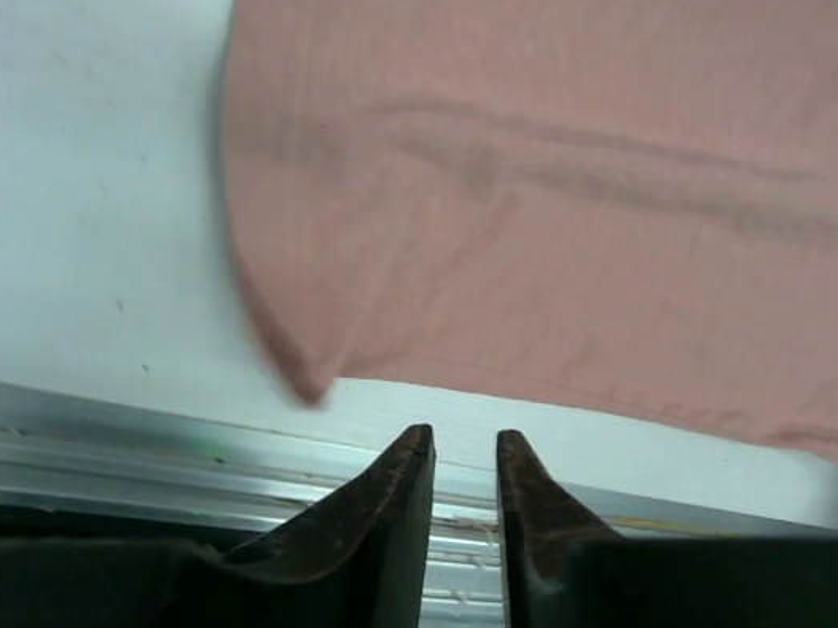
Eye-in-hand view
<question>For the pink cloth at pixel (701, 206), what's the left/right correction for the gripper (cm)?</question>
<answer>11 centimeters right.</answer>
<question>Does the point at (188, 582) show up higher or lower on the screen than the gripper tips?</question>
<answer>Lower.</answer>
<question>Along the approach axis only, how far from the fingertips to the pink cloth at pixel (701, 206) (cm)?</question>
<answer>Approx. 17 centimeters.</answer>
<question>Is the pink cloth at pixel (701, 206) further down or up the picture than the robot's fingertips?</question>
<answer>Up.</answer>
